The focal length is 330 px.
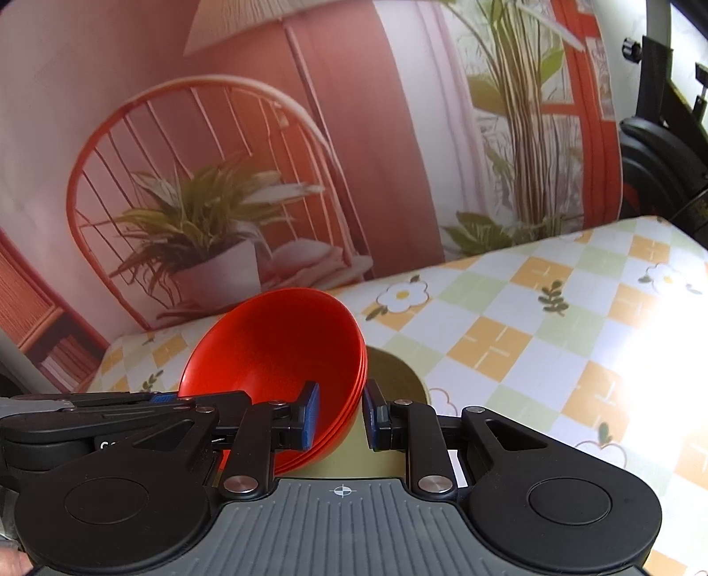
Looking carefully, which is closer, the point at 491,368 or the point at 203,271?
the point at 491,368

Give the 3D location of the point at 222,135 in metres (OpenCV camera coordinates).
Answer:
(-0.143, -0.215, 0.352)

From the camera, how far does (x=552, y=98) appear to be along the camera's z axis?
0.349m

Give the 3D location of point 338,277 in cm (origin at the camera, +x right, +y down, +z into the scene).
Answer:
(0.0, -5.0, 51.8)

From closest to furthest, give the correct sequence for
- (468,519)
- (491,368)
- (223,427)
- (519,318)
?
(468,519) < (223,427) < (491,368) < (519,318)

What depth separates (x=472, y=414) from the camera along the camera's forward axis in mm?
86

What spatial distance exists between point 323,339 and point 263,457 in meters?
0.120

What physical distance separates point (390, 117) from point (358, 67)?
0.080 metres

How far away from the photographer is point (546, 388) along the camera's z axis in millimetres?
217

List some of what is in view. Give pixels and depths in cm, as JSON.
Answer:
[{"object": "green dish", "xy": [398, 377], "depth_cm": 22.1}]

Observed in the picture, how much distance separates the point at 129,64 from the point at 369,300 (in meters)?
0.427

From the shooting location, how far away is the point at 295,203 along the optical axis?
0.432 meters

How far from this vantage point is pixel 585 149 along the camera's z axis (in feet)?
1.279

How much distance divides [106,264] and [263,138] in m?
0.322

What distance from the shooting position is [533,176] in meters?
0.436

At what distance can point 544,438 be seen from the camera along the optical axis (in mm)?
67

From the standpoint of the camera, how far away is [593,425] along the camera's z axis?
178mm

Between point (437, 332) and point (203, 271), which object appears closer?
point (437, 332)
